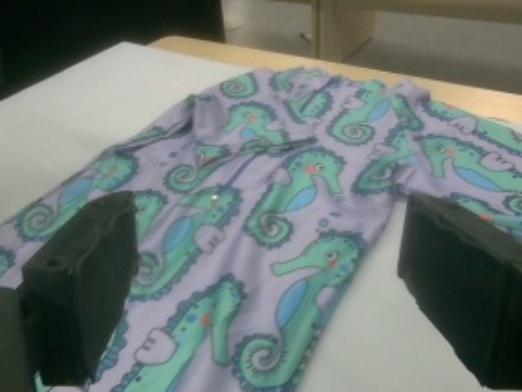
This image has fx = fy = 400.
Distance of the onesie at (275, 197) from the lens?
Approx. 309mm
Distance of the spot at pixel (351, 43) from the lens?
Approx. 2077mm
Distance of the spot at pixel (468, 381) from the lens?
Approx. 208mm
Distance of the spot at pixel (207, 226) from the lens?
Approx. 293mm
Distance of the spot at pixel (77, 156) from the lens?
Approx. 393mm
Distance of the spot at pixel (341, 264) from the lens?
Approx. 257mm
